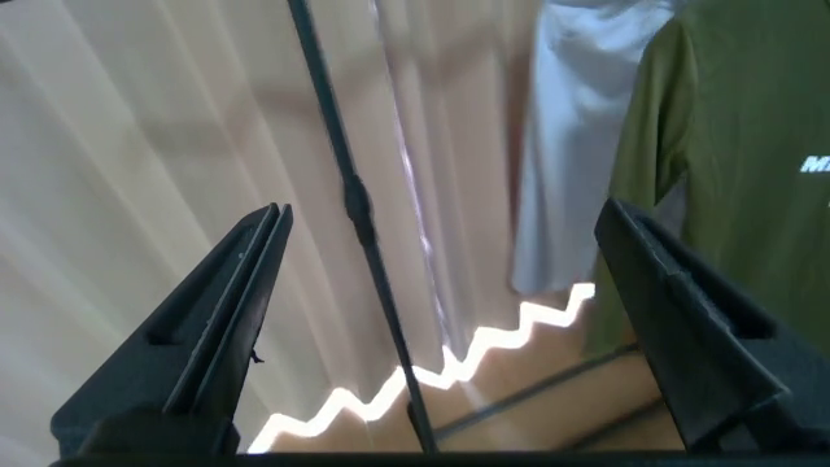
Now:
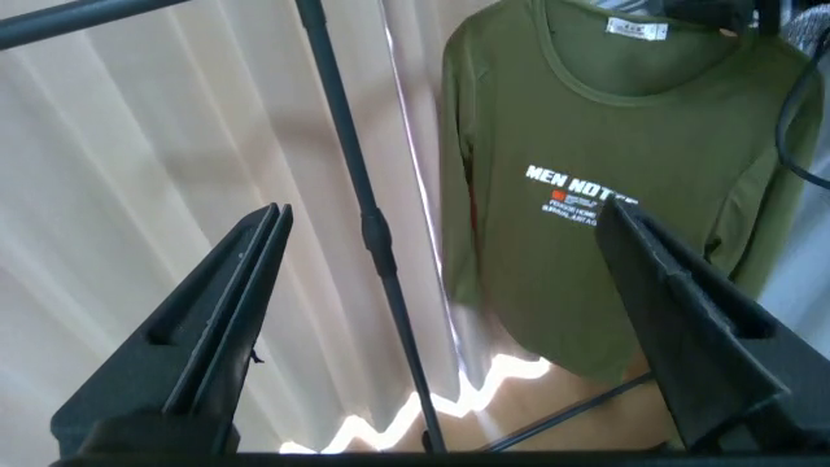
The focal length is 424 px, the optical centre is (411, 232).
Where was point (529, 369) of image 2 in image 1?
[511, 338]
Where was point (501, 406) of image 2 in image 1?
[484, 376]
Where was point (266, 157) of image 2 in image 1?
[250, 128]
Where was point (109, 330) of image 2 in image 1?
[95, 301]
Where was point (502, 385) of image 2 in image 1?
[486, 356]
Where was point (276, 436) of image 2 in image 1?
[265, 407]
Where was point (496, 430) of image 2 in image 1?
[480, 398]
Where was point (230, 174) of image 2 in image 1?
[213, 145]
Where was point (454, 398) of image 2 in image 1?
[438, 371]
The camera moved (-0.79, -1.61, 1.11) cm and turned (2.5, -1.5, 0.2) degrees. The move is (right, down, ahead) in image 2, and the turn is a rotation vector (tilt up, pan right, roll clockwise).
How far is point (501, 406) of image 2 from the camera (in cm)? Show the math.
Match in image 1: (484, 376)
Lens distortion: small
Without the rotation = (484, 376) rotated by (-2.5, 1.5, -0.2) degrees = (497, 397)
Parallax in y = 397 - 406 = -9 px, too small to triangulate
Depth by eye ≈ 118.5 cm
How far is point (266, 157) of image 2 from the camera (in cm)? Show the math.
Match in image 1: (250, 128)
Lens distortion: small
Without the rotation = (250, 128) rotated by (-2.5, 1.5, -0.2) degrees = (264, 149)
Parallax in y = 149 - 157 = -8 px, too small to triangulate
Depth by eye ≈ 69.1 cm
